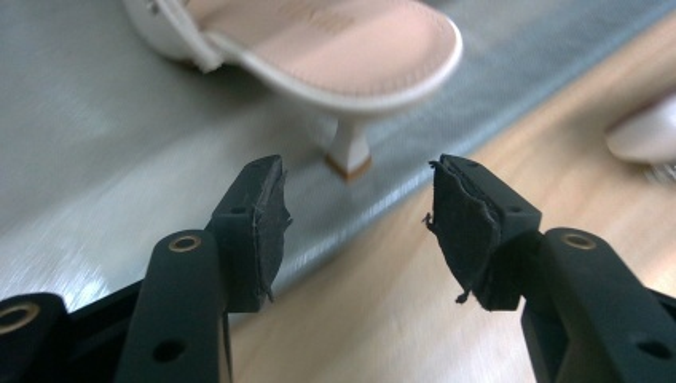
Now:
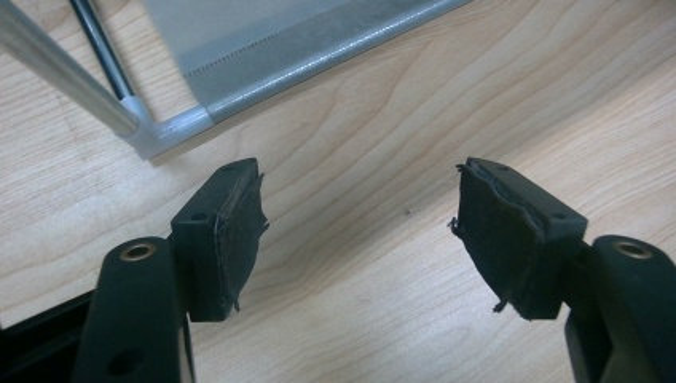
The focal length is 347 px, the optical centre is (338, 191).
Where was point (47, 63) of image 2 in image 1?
out of view
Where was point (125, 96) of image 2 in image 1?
out of view
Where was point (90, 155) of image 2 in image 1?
out of view
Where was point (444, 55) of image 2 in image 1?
[296, 344]
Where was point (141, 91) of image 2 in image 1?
out of view
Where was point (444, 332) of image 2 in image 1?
out of view
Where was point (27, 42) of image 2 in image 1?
out of view
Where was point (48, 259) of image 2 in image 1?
out of view
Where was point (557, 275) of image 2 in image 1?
on the gripper
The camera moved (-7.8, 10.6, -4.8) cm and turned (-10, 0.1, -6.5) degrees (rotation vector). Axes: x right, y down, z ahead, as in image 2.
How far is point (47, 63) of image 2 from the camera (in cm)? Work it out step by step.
Match in image 1: out of view, so can't triangulate
Depth by eye ≈ 9.1 cm
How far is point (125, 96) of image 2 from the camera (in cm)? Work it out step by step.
Match in image 1: out of view, so can't triangulate
Depth by eye ≈ 15.5 cm
